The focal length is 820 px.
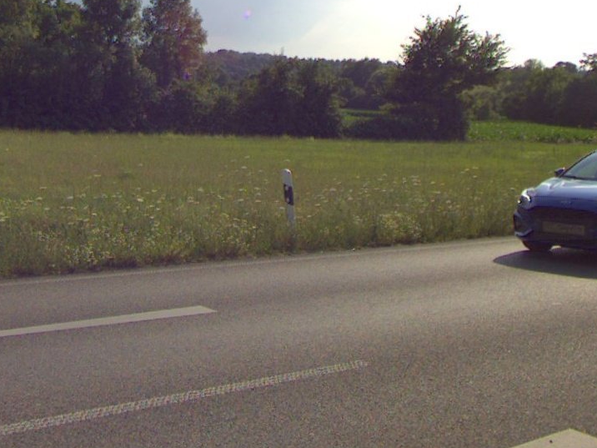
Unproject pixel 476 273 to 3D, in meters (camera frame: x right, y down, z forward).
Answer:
(1.83, 0.47, 9.47)

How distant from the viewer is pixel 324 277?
342 inches

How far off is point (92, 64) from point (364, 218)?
38786 mm

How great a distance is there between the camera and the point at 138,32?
54.3m

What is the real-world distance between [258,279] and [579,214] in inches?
215

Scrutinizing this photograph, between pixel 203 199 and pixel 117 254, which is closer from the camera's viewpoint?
pixel 117 254

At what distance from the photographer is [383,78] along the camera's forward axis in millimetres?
65945

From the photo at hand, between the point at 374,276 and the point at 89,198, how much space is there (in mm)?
4246

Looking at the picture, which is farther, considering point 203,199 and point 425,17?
point 425,17

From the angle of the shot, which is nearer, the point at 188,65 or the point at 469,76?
the point at 188,65

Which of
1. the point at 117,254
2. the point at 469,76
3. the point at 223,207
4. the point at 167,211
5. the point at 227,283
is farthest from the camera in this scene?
the point at 469,76

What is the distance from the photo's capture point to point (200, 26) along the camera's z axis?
2151 inches

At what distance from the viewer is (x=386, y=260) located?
10.1 meters

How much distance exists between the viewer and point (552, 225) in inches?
481

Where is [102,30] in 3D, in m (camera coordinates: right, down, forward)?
(-11.92, -11.41, 48.95)

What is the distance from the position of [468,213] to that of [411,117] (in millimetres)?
47455

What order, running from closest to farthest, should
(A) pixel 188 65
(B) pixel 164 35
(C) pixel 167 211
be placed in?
1. (C) pixel 167 211
2. (B) pixel 164 35
3. (A) pixel 188 65

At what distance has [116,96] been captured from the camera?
4814 centimetres

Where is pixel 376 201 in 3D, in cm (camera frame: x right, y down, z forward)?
(125, -38, 1447)

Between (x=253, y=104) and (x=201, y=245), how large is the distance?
145 ft

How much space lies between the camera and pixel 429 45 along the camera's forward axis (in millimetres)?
64032

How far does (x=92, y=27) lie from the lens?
159ft

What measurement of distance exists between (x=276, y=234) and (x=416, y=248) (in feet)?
5.86
